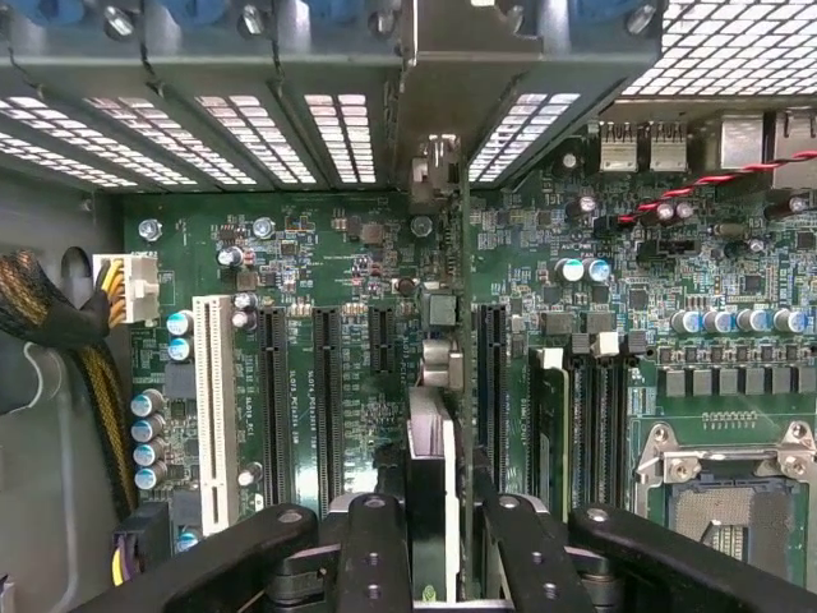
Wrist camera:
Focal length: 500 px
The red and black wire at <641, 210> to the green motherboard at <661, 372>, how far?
approximately 7 cm
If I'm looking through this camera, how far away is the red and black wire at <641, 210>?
approximately 17 cm
